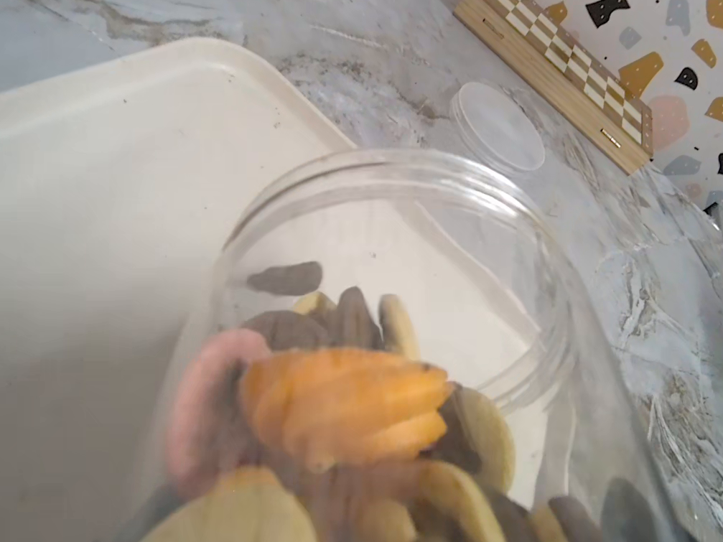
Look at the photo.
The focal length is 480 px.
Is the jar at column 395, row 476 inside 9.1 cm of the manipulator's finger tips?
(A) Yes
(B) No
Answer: (A)
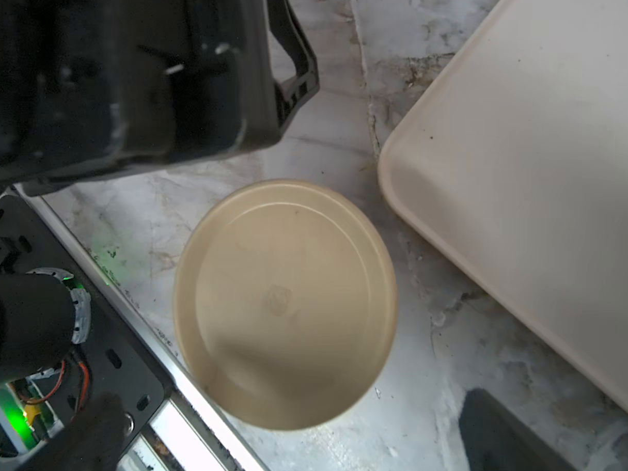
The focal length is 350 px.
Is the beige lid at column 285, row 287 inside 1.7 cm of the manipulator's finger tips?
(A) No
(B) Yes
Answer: (A)
